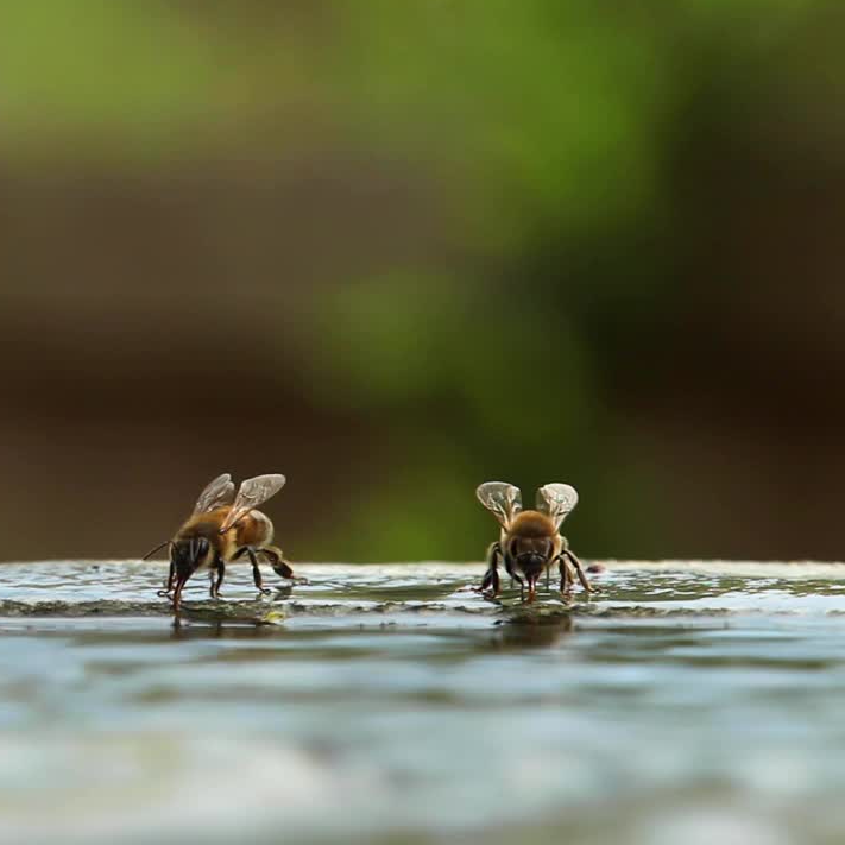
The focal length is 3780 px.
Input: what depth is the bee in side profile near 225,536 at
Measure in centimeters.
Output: Around 35.2 cm
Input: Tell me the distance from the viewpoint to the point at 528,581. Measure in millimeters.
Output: Around 337 mm
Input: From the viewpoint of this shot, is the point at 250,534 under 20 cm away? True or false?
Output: False
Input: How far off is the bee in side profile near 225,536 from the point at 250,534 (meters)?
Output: Around 0.017 m
